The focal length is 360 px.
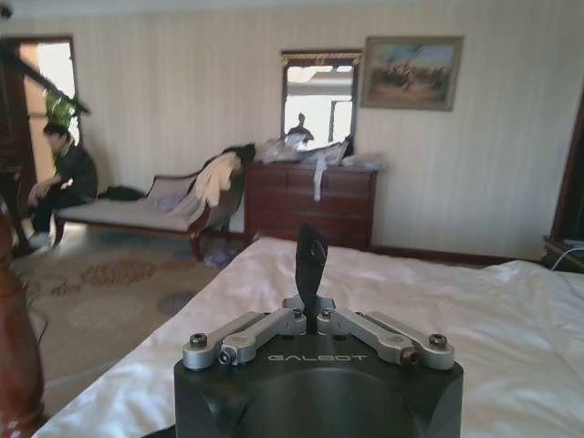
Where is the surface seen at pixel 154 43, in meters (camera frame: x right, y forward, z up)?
(-1.381, 3.681, 1.851)

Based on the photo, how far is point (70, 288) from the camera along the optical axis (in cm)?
259.3

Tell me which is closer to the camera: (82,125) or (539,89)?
(539,89)

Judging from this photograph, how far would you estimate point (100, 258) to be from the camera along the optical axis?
3.193m

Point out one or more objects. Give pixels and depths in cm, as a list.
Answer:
- wrinkled white sheet (511, 319): 109.2 cm

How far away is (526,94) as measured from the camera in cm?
300.7

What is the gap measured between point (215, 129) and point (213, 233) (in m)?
1.123

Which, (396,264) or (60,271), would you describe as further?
(60,271)

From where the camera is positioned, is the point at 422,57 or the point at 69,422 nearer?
the point at 69,422

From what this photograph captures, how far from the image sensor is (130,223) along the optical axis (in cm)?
332.5

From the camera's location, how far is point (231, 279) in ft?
4.303

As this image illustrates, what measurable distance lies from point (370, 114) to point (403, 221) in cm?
107.5

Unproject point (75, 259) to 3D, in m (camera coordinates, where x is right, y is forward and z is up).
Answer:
(-1.883, 3.144, -0.339)

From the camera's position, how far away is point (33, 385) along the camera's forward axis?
760 mm

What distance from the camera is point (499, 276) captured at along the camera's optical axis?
1486 millimetres

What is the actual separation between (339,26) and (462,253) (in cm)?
241.6

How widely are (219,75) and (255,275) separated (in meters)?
2.865

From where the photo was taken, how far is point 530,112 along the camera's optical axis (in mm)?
3031
